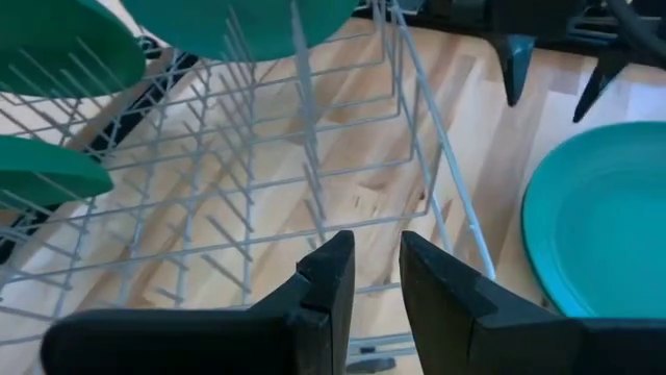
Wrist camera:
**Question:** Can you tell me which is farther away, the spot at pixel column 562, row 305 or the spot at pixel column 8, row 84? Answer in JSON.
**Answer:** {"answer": "spot at pixel column 8, row 84"}

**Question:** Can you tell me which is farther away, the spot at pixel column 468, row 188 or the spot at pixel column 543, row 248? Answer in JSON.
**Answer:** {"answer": "spot at pixel column 468, row 188"}

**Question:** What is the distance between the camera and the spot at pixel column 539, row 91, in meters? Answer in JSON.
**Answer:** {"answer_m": 0.440}

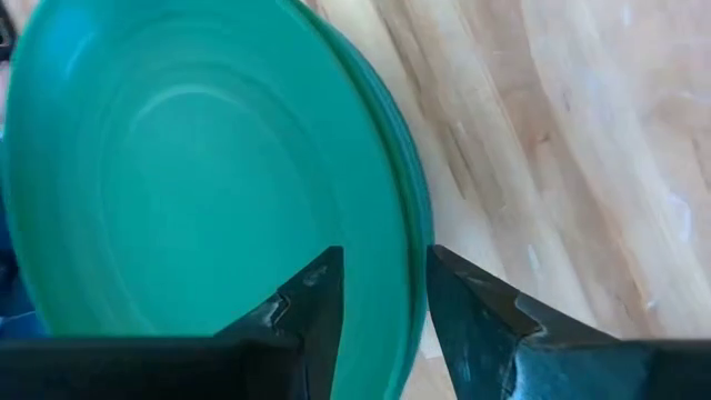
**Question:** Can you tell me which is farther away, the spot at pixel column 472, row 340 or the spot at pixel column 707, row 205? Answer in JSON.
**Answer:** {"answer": "spot at pixel column 707, row 205"}

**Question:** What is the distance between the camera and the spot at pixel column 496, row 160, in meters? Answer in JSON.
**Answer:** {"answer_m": 0.171}

